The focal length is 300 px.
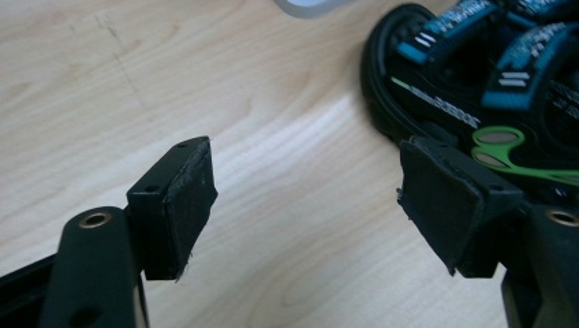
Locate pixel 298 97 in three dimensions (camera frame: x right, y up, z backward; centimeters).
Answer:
(0.6, 5.0, -22.2)

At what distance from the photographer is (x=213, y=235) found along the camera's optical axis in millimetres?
175

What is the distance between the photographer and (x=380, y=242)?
0.18m

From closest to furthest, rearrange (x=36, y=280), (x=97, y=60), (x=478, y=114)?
(x=36, y=280) → (x=478, y=114) → (x=97, y=60)

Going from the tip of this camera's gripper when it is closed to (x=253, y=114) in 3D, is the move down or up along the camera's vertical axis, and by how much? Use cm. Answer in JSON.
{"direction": "up", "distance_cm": 3.1}

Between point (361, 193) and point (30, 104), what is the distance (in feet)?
0.78

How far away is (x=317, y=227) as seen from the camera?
0.592ft

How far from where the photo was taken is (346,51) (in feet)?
0.80

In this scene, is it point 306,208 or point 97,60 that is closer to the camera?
point 306,208

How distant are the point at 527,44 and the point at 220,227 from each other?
0.19 metres

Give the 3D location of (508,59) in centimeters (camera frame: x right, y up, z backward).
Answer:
(11.1, 5.3, -14.9)

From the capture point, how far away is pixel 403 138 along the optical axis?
0.630ft

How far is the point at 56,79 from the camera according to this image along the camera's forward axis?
0.22 m

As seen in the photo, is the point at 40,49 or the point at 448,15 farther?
the point at 40,49

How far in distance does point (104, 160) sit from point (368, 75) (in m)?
0.18

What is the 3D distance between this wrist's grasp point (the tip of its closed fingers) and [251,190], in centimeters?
8.8

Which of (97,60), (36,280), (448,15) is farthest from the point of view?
(97,60)

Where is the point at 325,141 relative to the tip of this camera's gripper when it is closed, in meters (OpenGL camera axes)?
(0.020, 0.011, -0.099)

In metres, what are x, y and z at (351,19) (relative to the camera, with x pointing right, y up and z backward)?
(0.055, 0.128, -0.262)

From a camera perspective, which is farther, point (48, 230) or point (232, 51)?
point (232, 51)

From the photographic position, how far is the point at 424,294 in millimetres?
167

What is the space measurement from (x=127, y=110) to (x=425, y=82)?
199 millimetres

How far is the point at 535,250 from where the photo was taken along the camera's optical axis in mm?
61

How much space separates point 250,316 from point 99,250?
11.7 cm

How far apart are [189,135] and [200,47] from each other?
0.08 m

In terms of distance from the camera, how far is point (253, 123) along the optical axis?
0.21m

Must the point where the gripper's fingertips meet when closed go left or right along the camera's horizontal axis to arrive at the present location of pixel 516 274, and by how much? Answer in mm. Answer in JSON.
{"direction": "right", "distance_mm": 48}
